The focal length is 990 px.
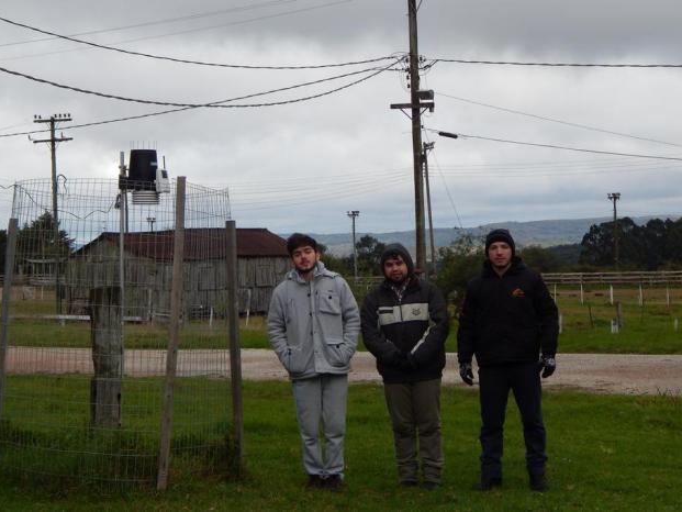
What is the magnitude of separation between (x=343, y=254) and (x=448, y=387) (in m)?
58.9

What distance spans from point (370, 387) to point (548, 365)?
910 centimetres

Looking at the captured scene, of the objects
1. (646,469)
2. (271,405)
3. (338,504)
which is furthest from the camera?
(271,405)

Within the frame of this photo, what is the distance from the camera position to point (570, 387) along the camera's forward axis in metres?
16.1

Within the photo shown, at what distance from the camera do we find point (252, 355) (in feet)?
79.1

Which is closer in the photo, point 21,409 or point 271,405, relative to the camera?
point 21,409

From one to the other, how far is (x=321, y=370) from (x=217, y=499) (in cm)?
121

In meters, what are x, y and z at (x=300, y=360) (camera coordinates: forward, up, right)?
(7.61, -0.80, -0.31)

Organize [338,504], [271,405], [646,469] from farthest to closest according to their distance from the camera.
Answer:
[271,405]
[646,469]
[338,504]

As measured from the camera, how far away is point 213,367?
7922 mm

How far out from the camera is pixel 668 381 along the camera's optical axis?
1678 centimetres

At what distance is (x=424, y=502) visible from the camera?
7312 millimetres

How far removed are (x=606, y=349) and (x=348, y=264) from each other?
33518 millimetres

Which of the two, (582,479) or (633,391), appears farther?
(633,391)

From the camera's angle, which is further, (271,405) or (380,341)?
(271,405)

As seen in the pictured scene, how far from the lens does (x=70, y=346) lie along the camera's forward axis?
7804 mm

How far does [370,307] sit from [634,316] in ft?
96.7

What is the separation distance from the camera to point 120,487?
24.3 ft

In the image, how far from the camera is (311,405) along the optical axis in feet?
25.2

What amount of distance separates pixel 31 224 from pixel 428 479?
12.2 ft

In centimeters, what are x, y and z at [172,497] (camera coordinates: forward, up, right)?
(729, -177, -124)

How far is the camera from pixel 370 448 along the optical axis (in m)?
9.85

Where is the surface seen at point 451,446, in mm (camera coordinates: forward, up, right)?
(9935, -1904, 1108)
